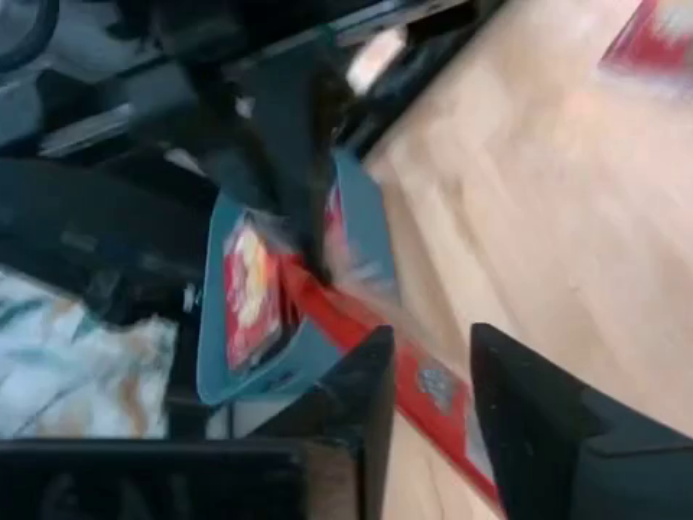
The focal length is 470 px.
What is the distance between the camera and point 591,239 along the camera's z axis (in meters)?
0.315

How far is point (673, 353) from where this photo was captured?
254 millimetres

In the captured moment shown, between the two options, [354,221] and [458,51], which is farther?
[458,51]

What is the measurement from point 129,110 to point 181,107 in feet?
0.103

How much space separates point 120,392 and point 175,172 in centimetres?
193.8

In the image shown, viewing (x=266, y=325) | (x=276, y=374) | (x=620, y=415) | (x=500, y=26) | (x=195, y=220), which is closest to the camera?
(x=620, y=415)

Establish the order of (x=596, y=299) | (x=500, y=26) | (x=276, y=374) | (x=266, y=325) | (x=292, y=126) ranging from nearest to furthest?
(x=292, y=126)
(x=596, y=299)
(x=276, y=374)
(x=266, y=325)
(x=500, y=26)

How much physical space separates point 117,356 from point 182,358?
31.9cm

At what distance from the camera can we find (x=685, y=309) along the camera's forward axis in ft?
0.840

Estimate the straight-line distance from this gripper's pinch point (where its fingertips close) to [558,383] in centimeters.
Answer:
3.9

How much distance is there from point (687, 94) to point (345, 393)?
344 mm

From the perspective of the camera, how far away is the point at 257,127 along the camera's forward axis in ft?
0.532

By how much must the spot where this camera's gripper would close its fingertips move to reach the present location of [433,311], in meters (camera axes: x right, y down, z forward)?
(0.059, 0.026, 0.303)

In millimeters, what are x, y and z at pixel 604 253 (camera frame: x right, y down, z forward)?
(175, -5, 305)

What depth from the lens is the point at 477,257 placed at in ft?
1.284

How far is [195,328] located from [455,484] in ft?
1.737

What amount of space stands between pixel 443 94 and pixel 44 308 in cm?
225.1

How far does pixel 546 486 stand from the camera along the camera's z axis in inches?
2.54

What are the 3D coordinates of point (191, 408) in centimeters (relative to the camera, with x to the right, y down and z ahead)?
(-75.5, 72.6, 235.2)

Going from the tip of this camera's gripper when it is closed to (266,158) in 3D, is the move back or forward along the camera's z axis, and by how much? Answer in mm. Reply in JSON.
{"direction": "forward", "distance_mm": 61}

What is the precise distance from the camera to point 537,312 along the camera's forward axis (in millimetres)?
331

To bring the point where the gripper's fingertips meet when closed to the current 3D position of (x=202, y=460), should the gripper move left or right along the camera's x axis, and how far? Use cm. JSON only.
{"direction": "left", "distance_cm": 3.0}

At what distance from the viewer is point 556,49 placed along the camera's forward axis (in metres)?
0.395

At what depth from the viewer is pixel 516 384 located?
0.243 ft

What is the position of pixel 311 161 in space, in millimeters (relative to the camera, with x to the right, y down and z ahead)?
(-12, -34, 163)

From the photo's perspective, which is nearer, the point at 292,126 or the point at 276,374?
the point at 292,126

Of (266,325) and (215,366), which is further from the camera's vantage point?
(215,366)
